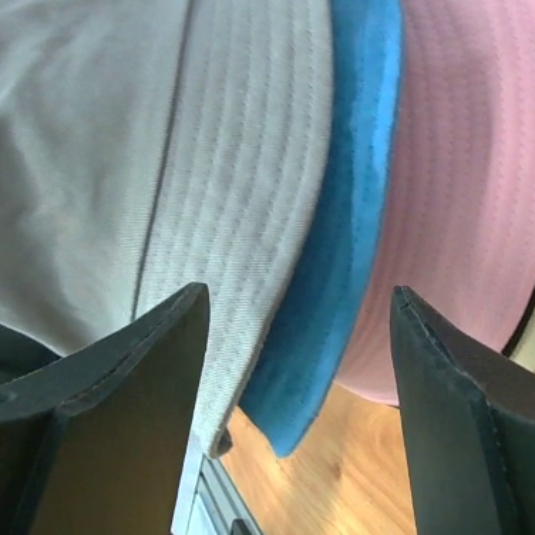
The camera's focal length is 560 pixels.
### Where would you grab the grey hat at pixel (124, 123), its left or right side, to pull it in toward the middle of the image?
right

### During a right-to-left gripper sweep in the camera's view, is the pink hat at pixel (478, 131) reached after or before the gripper's present spot?
before

### Using pixel coordinates with the origin at the top-left corner, does the grey hat at pixel (124, 123) have a smaller x value than the pink hat at pixel (478, 131)?
yes

